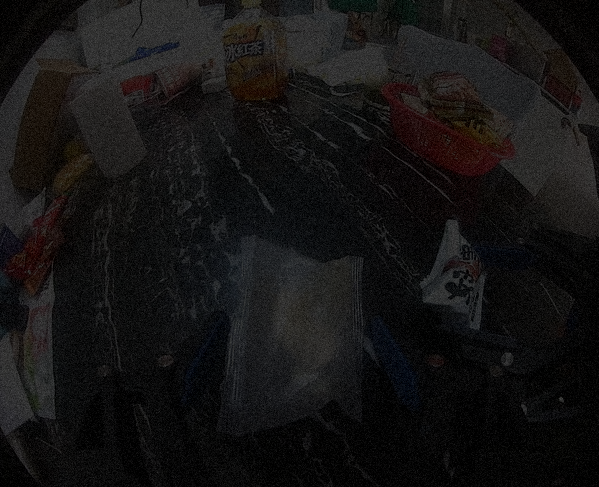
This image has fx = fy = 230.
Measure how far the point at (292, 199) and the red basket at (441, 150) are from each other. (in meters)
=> 0.155
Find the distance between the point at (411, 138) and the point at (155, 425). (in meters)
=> 0.278
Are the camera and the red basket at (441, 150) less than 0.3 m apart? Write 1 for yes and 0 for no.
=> 1
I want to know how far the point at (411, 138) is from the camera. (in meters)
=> 0.198
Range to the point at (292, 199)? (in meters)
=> 0.174
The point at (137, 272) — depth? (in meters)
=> 0.140
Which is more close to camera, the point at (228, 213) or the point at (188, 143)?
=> point at (228, 213)
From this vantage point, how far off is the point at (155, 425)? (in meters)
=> 0.041
